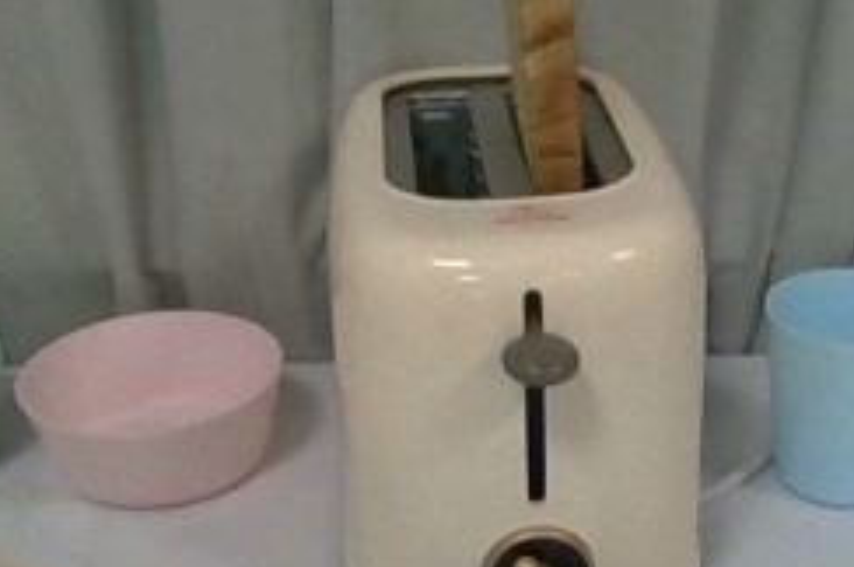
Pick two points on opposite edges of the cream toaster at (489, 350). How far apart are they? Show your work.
True size ≈ 12.4 cm
Endpoints: (337, 350), (701, 350)
Apparent size = 701 - 337 = 364 px
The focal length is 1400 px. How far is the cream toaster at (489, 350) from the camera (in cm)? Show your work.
Distance = focal length · true size / apparent size = 1400 · 12.4 / 364 = 47.7 cm
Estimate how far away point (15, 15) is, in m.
0.616
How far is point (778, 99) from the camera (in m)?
0.639
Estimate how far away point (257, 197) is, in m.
0.651
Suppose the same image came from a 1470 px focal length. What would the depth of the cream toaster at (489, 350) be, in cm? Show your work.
Distance = focal length · true size / apparent size = 1470 · 12.4 / 364 = 50.1 cm
